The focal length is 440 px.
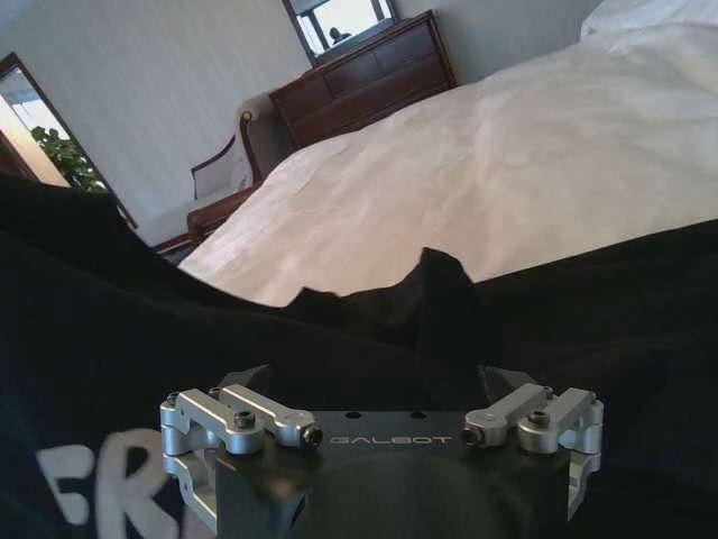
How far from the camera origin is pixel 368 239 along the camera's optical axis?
0.55 meters

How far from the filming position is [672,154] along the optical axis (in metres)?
0.41

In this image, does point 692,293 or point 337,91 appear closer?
point 692,293

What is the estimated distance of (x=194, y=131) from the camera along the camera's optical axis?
3.64 m

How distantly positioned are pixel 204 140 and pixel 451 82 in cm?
209.1

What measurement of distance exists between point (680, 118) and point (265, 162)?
2.77m

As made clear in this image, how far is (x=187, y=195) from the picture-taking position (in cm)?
396.3

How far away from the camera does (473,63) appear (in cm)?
298.5

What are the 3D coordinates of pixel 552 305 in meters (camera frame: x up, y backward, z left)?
(-0.023, -0.308, -0.140)

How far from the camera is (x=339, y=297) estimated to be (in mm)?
434

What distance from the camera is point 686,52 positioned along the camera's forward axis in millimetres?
634

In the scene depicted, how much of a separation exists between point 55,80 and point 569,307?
14.947 ft

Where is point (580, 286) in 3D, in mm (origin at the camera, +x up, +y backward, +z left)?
(-10, -306, -158)

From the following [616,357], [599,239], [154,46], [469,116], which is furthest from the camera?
[154,46]

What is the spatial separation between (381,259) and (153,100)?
3772 mm

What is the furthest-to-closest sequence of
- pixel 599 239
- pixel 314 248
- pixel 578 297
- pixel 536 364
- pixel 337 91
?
pixel 337 91 > pixel 314 248 > pixel 599 239 > pixel 578 297 > pixel 536 364

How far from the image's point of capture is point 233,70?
3326 mm

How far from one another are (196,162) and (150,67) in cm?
78.4

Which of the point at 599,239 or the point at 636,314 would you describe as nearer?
the point at 636,314

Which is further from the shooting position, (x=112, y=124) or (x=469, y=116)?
(x=112, y=124)

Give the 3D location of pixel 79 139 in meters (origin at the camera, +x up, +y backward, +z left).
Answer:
(1.183, -3.882, 2.442)

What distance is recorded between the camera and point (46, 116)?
3.98 meters

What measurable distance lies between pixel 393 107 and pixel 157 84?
1998mm
